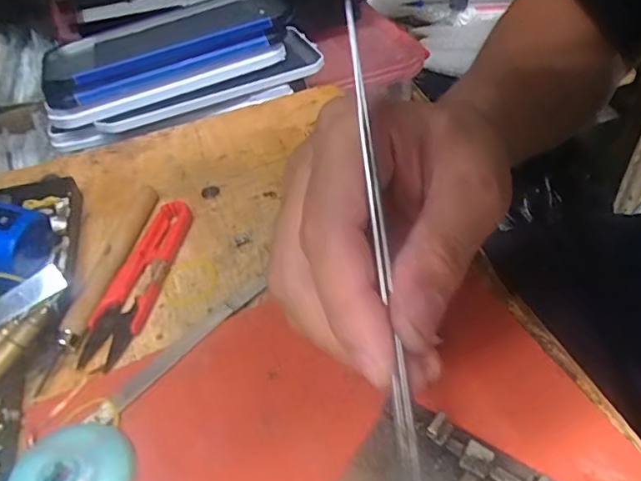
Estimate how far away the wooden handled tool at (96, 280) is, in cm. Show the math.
Edges: (149, 187), (33, 397)
Physical span parallel to the image plane ≈ 12.2 cm
Apparent span = √((149 - 33)² + (397 - 187)²) = 240 px
Focal length ≈ 520 px
Distance from the camera = focal length · physical span / apparent span = 520 · 12.2 / 240 = 26.4 cm
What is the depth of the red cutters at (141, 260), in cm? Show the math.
Edges: (182, 200), (83, 368)
Physical span parallel to the image plane ≈ 9.9 cm
Apparent span = √((182 - 83)² + (368 - 200)²) = 195 px
Distance from the camera = focal length · physical span / apparent span = 520 · 9.9 / 195 = 26.4 cm
